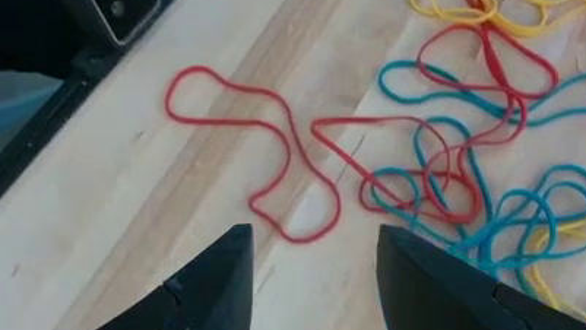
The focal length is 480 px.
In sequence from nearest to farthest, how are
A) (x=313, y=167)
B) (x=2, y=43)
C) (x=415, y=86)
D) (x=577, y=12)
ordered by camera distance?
(x=313, y=167), (x=415, y=86), (x=577, y=12), (x=2, y=43)

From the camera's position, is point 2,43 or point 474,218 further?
point 2,43

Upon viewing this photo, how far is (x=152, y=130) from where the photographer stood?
0.875ft

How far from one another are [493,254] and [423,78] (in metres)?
0.107

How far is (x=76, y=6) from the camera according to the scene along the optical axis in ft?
0.830

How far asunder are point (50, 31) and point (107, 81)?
48.2 cm

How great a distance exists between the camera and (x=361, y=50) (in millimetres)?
289

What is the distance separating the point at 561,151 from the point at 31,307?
283 millimetres

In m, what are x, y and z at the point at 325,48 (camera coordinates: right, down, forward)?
(0.019, -0.070, 0.290)

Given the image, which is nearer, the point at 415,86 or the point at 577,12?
the point at 415,86

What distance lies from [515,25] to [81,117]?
0.865 ft

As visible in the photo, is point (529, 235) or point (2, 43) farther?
point (2, 43)

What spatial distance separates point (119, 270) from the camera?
23.2 cm

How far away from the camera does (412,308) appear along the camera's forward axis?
87mm

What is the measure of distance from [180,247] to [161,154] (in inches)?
2.16

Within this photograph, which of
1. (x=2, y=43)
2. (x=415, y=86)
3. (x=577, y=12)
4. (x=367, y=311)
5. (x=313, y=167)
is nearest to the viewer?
(x=367, y=311)

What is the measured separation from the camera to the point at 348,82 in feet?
0.916

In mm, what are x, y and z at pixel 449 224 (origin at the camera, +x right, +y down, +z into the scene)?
(78, 30, 241)

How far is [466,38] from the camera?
0.292 meters

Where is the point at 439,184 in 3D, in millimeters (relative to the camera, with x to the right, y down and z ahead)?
(76, 10, 250)

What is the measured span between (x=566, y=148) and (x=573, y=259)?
6.1 cm

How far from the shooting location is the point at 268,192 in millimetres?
250

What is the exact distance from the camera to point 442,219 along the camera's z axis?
241 mm
